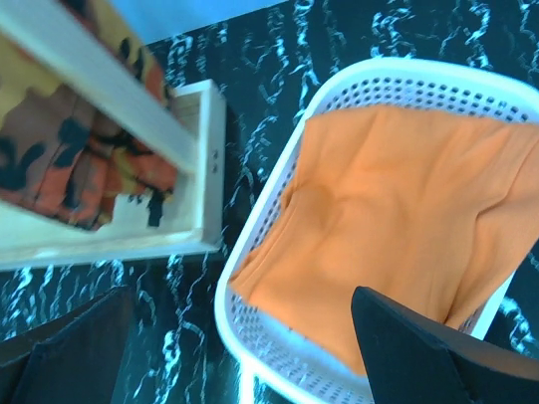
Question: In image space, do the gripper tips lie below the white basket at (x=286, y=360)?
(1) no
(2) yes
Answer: 1

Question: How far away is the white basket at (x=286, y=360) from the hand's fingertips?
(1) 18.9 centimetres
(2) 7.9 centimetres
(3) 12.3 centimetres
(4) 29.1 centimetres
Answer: 4

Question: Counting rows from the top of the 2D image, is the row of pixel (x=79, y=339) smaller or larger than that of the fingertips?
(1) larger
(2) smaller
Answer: 1

